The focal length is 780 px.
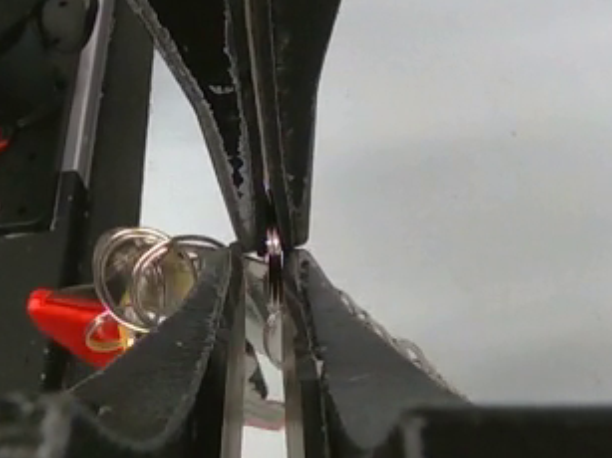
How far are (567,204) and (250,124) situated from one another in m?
0.322

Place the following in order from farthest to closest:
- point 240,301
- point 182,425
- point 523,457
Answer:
point 240,301, point 182,425, point 523,457

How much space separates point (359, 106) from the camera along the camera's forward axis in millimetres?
468

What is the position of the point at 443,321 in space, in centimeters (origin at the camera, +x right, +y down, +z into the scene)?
(6.6, 4.4, 38.5)

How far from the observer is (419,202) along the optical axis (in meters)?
0.425

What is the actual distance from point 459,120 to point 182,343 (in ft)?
1.246

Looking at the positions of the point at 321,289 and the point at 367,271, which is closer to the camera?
the point at 321,289

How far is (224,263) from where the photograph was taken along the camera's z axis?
13.3cm

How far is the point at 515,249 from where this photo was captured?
15.90 inches

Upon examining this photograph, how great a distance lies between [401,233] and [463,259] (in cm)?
3.5

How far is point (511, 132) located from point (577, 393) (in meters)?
0.155

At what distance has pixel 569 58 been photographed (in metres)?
0.474

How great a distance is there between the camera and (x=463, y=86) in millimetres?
469

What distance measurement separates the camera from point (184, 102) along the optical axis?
48.4 cm

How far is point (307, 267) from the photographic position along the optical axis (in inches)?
5.06

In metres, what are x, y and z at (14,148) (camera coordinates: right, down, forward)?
(-0.177, -0.049, 0.463)

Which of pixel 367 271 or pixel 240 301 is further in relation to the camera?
pixel 367 271

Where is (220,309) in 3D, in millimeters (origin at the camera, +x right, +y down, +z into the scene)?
(-12, 11, 111)

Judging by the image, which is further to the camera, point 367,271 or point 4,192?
point 4,192

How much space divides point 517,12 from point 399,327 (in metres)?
0.237

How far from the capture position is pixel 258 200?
0.140 m

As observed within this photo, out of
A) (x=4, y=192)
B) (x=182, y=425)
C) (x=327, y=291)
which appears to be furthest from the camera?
(x=4, y=192)

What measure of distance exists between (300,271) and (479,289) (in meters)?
0.282
